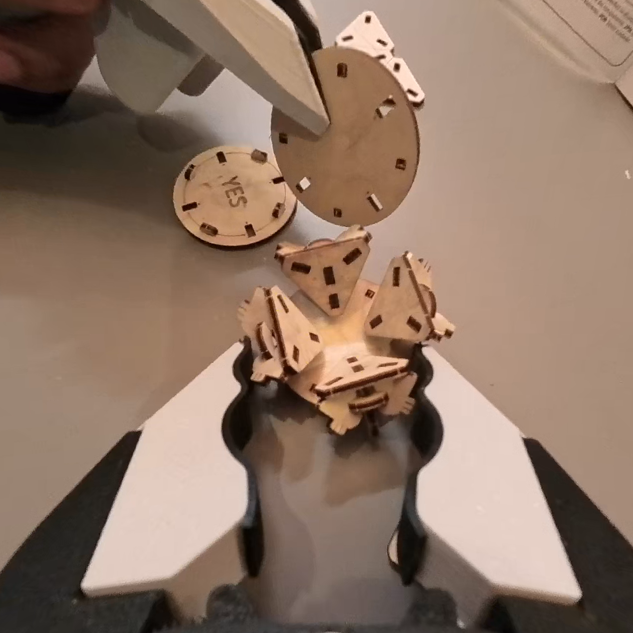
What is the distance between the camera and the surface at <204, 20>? 4.8 inches.
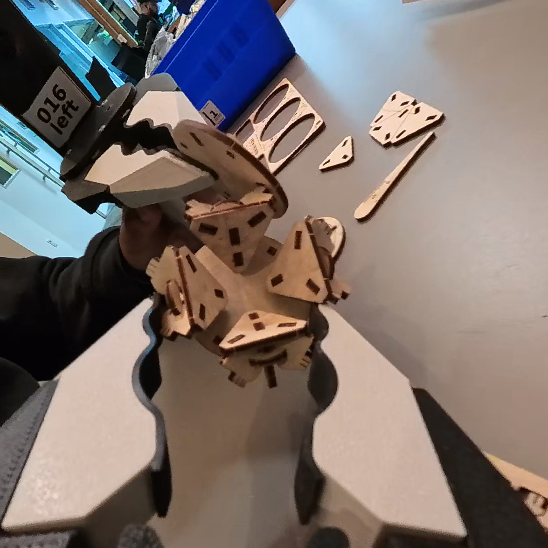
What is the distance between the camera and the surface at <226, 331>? 5.5 inches.
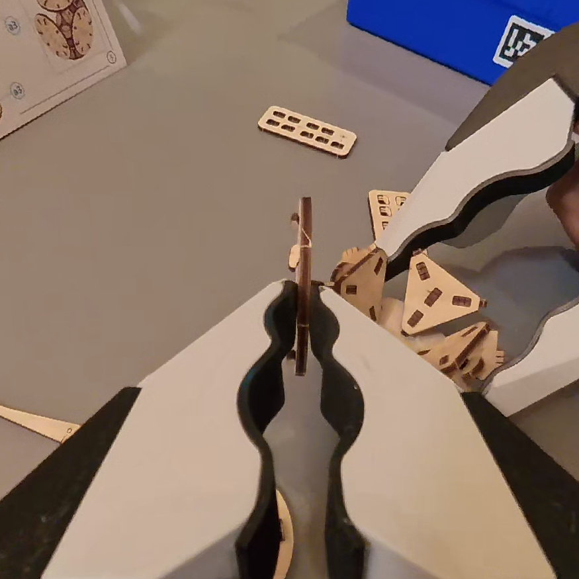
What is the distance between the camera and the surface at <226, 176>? 11.1 inches.
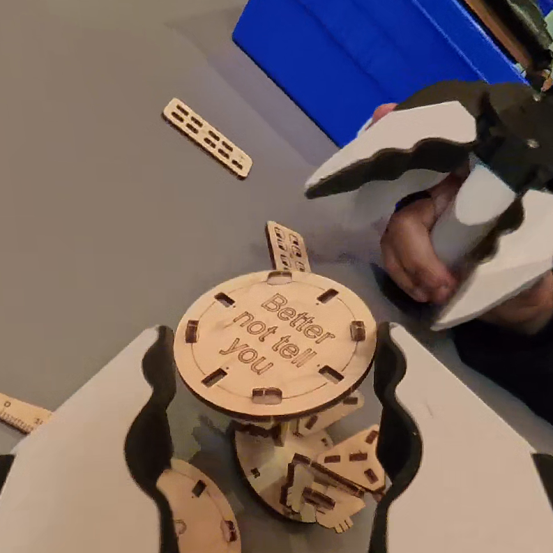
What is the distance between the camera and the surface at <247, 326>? 5.9 inches.
